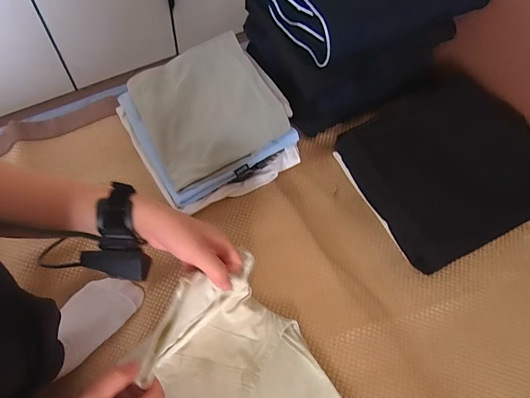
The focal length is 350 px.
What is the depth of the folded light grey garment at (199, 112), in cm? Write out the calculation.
Opposite edges: (149, 141), (273, 83)
True span ≈ 23.1 cm
Span in pixels = √((273 - 149)² + (141 - 83)²) = 137 px
Depth = focal length × true span / span in pixels = 350 × 23.1 / 137 = 59.0 cm
